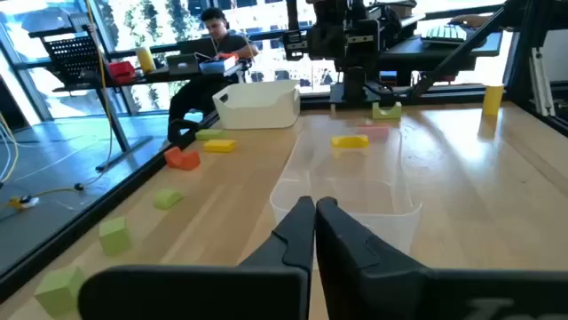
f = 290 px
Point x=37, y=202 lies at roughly 2.17 meters from the camera.
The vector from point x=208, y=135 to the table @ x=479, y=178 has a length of 0.53 meters.
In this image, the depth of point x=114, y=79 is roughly 2.18 meters.
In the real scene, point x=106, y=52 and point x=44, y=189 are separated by 1.90 meters, point to point.
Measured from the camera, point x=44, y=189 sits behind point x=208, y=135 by 1.63 meters.
